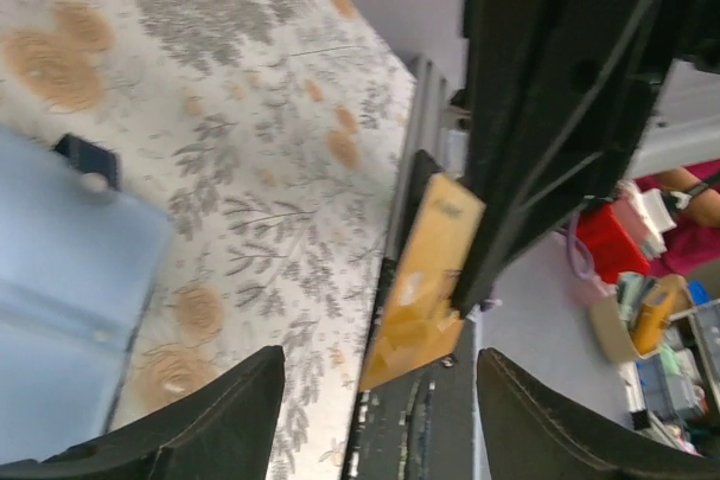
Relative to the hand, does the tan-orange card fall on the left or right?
right
